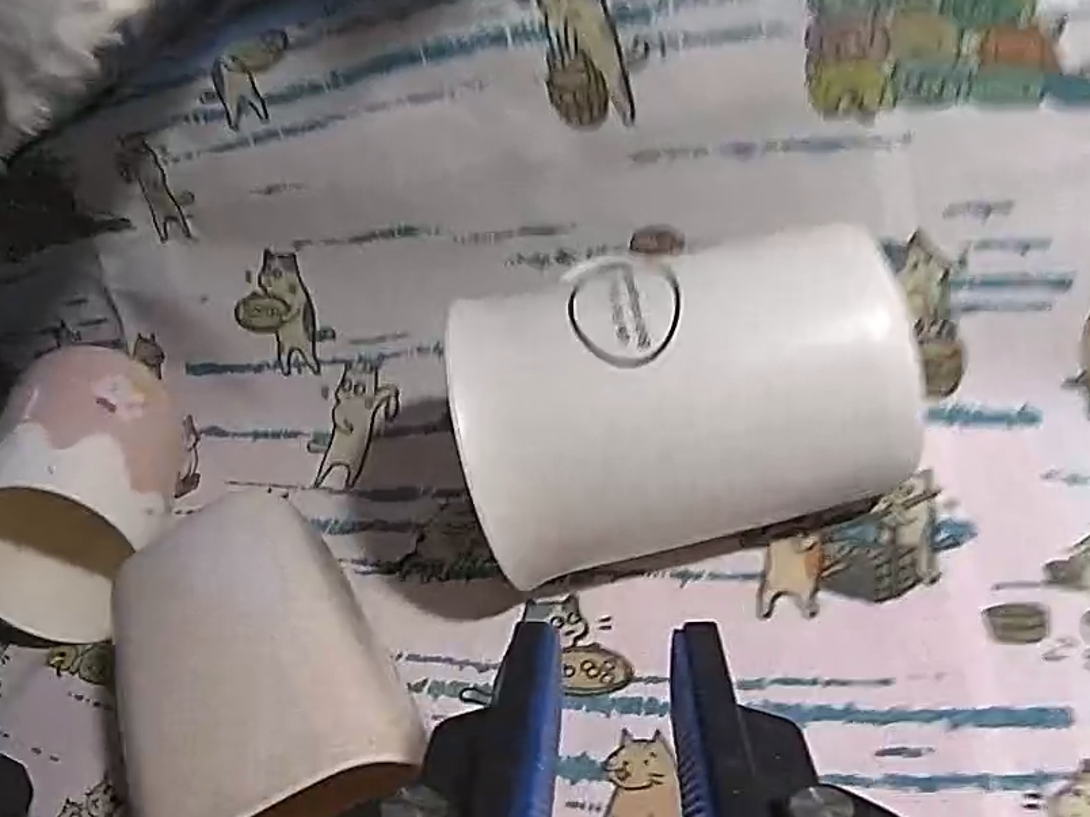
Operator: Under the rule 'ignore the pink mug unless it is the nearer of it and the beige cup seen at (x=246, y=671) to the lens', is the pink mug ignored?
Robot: yes
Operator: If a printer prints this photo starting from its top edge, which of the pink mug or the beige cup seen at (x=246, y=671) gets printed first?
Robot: the pink mug
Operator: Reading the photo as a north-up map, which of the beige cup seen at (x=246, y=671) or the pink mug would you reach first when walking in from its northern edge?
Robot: the pink mug
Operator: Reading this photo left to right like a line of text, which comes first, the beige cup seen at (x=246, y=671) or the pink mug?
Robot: the pink mug
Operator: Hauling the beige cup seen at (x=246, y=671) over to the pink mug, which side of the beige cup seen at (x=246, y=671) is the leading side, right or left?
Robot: left
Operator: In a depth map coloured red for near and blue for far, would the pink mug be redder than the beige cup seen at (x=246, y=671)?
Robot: no
